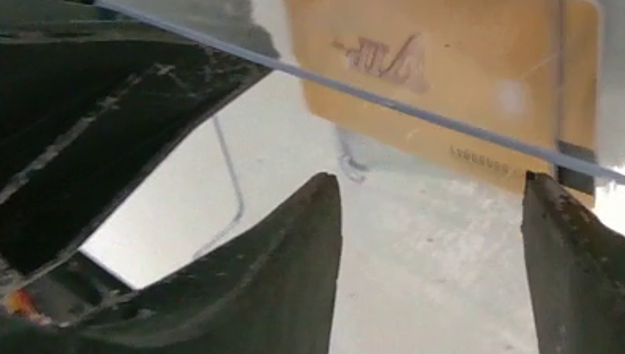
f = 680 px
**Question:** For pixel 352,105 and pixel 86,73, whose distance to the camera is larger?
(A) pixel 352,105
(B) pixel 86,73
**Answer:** A

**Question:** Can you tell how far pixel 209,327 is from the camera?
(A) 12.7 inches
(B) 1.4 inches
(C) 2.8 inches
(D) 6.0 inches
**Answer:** C

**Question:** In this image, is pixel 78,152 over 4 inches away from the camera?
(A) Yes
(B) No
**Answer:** A

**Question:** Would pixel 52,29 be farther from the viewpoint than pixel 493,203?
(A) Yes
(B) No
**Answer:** B

